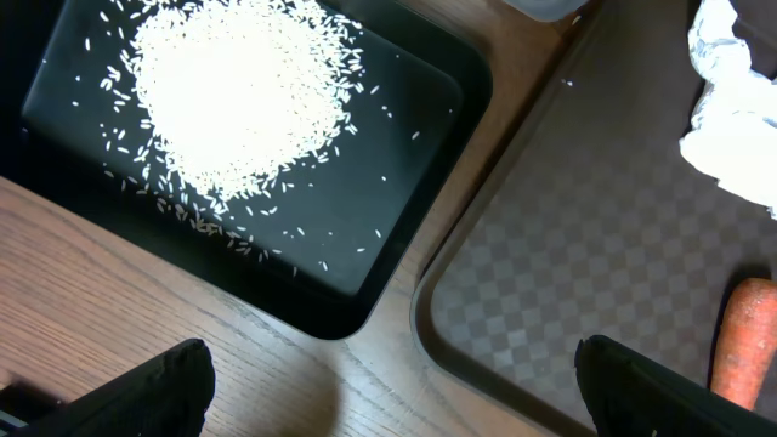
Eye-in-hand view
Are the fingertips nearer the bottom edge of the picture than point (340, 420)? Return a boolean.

False.

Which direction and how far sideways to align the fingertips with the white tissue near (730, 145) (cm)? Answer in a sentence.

To be in line with the white tissue near (730, 145), the fingertips should slide 21.1 centimetres to the right.

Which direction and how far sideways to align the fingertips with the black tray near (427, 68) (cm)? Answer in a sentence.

To be in line with the black tray near (427, 68), the fingertips should slide 2.3 centimetres to the right.

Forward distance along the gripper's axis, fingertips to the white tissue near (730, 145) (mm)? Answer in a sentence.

In the gripper's forward direction, the gap from the tips to the white tissue near (730, 145) measures 168 millimetres.

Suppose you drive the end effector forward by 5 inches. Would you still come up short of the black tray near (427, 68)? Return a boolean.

True

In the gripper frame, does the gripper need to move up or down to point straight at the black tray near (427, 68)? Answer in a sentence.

For pointing at the black tray near (427, 68), the required vertical shift in gripper coordinates is up.

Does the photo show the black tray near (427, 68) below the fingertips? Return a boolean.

False.

